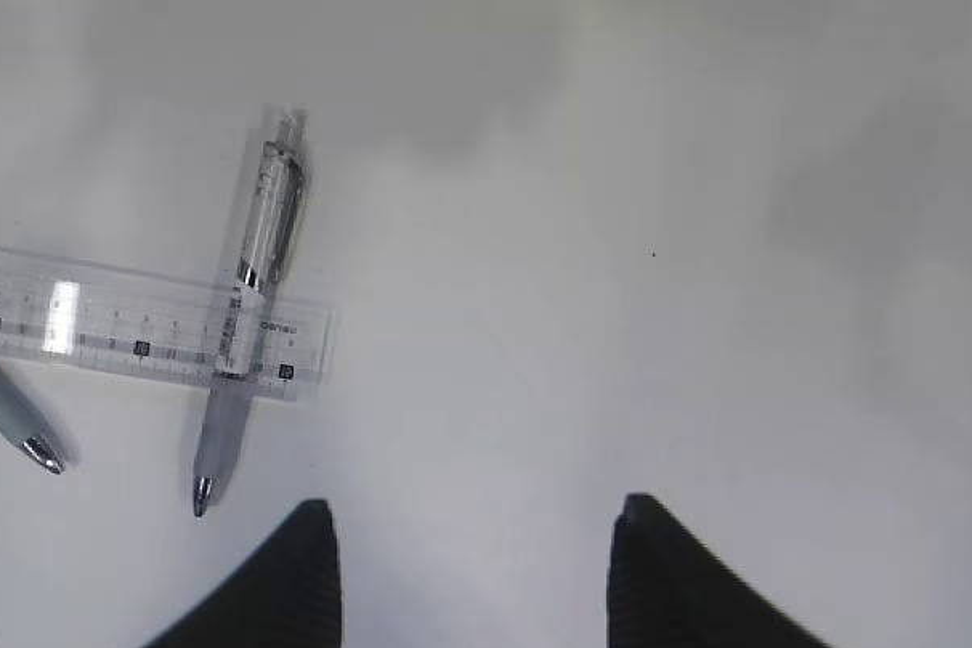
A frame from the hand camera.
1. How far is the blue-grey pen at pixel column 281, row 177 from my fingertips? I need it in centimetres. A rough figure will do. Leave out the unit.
19
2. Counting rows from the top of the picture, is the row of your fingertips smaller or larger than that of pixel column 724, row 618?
Smaller.
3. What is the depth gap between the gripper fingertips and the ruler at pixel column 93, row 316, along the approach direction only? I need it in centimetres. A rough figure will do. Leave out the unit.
17
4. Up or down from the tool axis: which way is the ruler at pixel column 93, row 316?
down
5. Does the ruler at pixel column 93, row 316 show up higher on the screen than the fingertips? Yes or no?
Yes.
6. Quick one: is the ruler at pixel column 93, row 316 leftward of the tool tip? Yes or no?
Yes.
